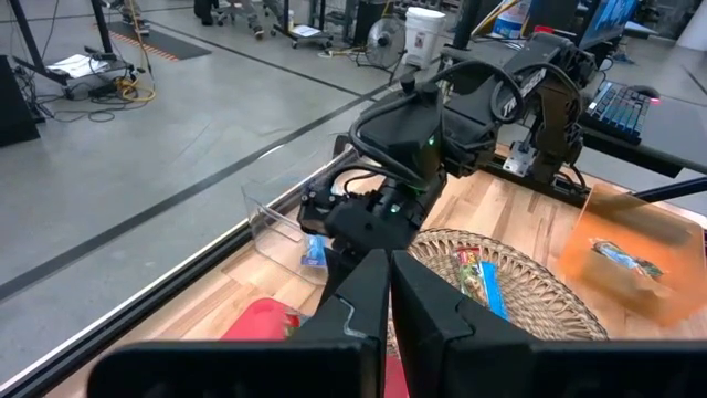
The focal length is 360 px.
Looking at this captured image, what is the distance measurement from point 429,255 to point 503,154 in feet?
1.167

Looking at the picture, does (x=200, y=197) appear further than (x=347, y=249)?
Yes

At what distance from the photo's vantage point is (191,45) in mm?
3436

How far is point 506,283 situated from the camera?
477mm

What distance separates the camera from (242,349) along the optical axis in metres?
0.035

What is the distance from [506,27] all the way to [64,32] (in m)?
3.596

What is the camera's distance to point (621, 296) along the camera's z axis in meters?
0.481

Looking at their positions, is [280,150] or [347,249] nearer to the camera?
[347,249]

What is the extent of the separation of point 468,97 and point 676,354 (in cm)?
32.2

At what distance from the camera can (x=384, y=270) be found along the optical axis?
0.089 meters

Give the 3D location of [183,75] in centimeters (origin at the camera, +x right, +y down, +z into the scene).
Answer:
(-142.0, -103.7, 292.2)

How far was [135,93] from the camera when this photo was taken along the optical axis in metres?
2.639

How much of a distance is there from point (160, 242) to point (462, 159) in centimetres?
165.3

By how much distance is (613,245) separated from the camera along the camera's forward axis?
51.2cm

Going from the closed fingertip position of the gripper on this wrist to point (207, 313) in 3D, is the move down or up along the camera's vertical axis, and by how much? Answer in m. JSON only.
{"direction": "down", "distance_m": 0.112}

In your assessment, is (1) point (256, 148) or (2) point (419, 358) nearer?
(2) point (419, 358)

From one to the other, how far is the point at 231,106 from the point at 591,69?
249.8cm

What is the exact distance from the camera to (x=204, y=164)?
2.077m

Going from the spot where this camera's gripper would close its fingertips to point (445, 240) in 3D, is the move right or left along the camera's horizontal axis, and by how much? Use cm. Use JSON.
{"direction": "right", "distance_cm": 11.9}

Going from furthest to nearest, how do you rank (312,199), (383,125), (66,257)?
(66,257) > (312,199) > (383,125)

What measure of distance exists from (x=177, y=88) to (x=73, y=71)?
0.645 metres

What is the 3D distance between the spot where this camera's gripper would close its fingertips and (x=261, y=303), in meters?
0.312

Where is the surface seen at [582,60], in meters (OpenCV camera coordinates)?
(0.312, -0.196, 0.489)

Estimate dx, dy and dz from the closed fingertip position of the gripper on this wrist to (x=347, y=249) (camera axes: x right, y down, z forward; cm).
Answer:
(-1.7, 1.7, 16.1)

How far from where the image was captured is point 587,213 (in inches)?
23.94

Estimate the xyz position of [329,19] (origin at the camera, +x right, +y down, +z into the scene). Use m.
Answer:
(-0.303, -2.061, 4.023)

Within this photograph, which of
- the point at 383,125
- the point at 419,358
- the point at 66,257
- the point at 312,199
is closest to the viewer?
the point at 419,358
